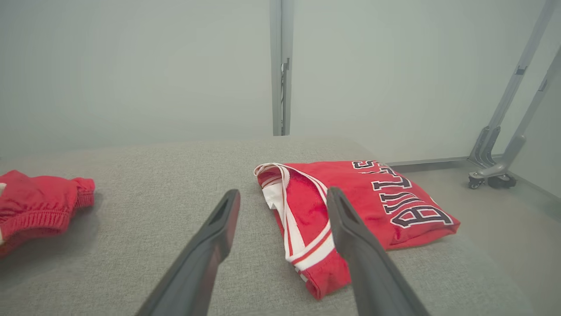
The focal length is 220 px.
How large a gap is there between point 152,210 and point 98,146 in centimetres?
67.1

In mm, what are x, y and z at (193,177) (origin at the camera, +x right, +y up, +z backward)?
(-136, -3, -336)

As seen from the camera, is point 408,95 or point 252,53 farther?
point 408,95

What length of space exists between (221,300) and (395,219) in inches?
8.06

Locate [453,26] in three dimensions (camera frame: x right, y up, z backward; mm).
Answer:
(608, 523, -725)

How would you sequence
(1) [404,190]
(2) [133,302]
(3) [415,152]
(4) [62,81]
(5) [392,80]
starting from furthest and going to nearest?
(3) [415,152], (5) [392,80], (4) [62,81], (1) [404,190], (2) [133,302]

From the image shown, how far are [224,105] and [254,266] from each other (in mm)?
639

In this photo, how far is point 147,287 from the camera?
19.5cm

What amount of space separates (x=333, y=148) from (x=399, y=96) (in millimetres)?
570

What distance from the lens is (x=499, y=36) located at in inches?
29.98

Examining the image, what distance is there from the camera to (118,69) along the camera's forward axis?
630mm

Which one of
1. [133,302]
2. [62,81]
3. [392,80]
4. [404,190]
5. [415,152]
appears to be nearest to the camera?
[133,302]

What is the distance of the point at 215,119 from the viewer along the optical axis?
755 mm

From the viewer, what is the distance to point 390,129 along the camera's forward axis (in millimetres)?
899

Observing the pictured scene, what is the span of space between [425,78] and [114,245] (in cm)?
103.2

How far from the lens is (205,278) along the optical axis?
2.72 inches

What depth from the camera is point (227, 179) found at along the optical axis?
335 millimetres

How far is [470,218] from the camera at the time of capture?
2.654ft

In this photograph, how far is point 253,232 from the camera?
0.821 feet

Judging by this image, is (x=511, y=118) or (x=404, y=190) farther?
(x=511, y=118)

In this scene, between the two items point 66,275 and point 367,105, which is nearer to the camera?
point 66,275

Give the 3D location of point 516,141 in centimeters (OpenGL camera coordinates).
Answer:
(97.0, 14.3, -84.7)

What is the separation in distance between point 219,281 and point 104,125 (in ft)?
2.528
